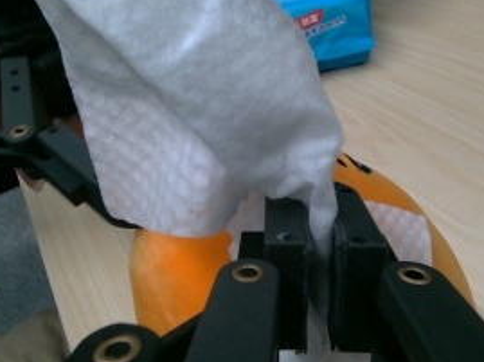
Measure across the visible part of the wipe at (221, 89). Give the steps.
Physical size: about 5.6 cm
Edges: (88, 141), (312, 55)
Apparent size = sqrt((312 - 88)^2 + (141 - 55)^2) = 240 px
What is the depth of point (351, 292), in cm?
7.6
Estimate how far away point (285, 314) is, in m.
0.077
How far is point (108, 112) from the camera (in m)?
0.089
